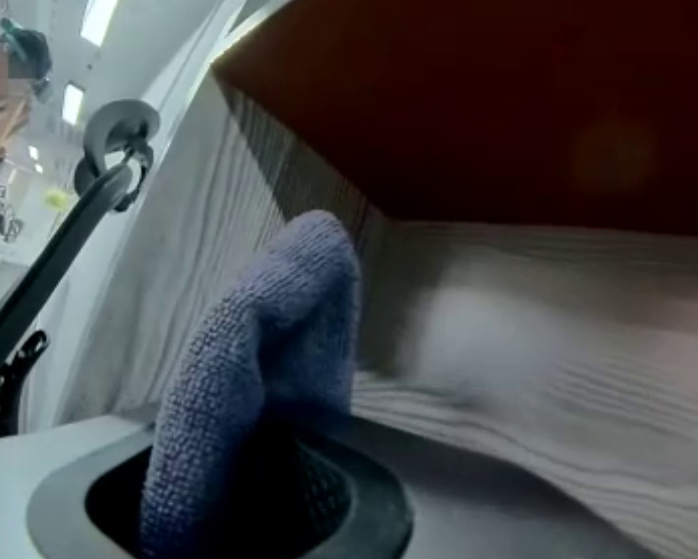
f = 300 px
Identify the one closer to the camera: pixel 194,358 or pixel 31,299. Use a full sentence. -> Pixel 194,358 and pixel 31,299 differ in depth, and the closer of them is pixel 194,358.
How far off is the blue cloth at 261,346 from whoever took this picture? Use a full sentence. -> The distance from the camera to the blue cloth at 261,346 is 7.5 cm.
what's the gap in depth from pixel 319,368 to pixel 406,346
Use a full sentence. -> Relative to the camera, pixel 406,346 is deeper than pixel 319,368 by 6.5 cm.
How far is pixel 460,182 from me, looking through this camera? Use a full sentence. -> From the lens, pixel 460,182 is about 12.8 cm away.
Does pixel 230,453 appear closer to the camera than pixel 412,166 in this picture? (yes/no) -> Yes
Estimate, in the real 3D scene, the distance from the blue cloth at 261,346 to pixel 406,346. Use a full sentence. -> The distance from the blue cloth at 261,346 to pixel 406,346 is 10.0 cm.
